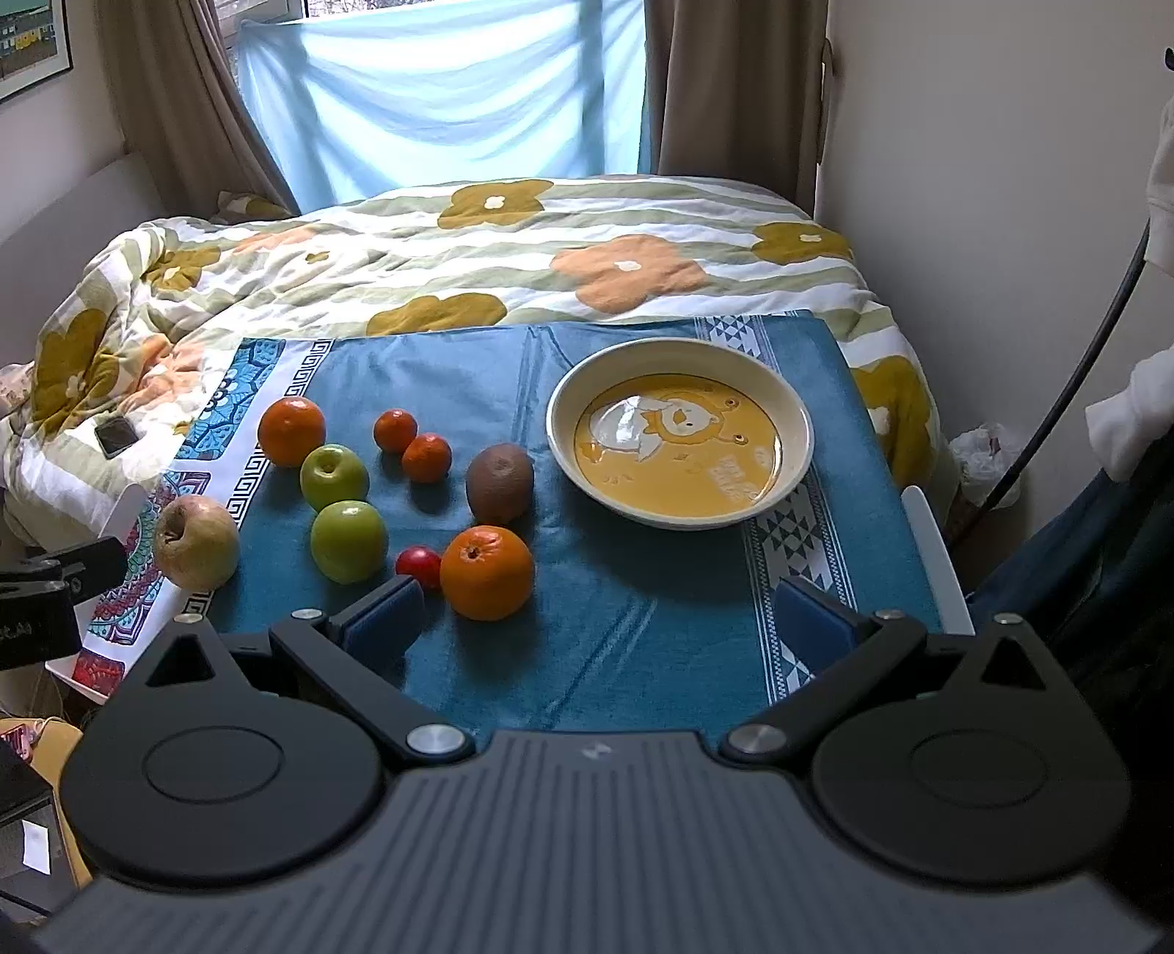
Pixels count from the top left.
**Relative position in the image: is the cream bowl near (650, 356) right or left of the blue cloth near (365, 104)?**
right

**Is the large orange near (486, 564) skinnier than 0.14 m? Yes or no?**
yes

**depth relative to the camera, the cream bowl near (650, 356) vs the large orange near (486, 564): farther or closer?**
farther

